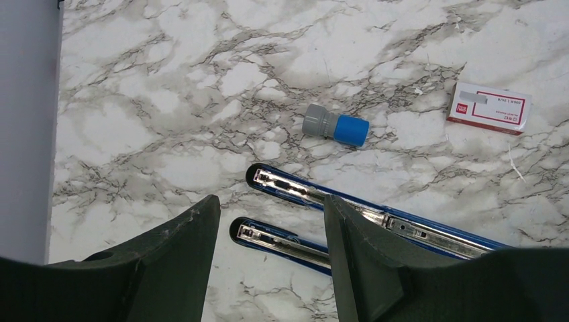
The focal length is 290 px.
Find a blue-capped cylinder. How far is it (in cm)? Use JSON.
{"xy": [344, 127], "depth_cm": 29.0}
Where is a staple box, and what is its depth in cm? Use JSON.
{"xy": [490, 109], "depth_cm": 28.3}
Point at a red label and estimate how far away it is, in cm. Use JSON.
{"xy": [461, 106], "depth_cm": 28.8}
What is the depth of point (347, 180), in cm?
30.6
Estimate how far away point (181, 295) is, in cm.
9.2
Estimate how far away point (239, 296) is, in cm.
30.3
